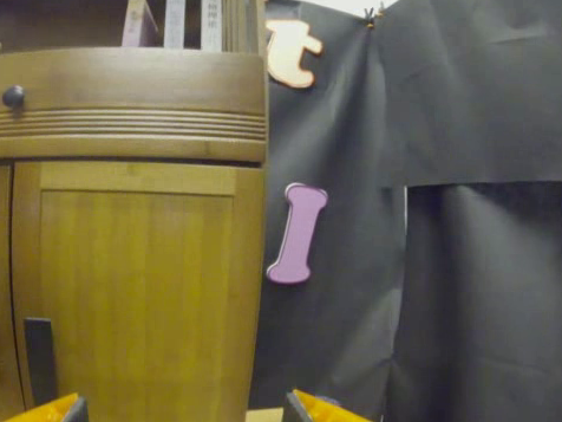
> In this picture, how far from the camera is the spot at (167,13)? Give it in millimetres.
roughly 628 millimeters
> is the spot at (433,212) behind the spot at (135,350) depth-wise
yes
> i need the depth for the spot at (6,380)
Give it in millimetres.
roughly 314 millimeters
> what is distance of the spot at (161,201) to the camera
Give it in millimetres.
roughly 382 millimeters
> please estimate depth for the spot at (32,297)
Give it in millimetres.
roughly 334 millimeters
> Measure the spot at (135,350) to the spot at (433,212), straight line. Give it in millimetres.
roughly 850 millimeters
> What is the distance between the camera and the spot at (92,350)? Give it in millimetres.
roughly 355 millimeters
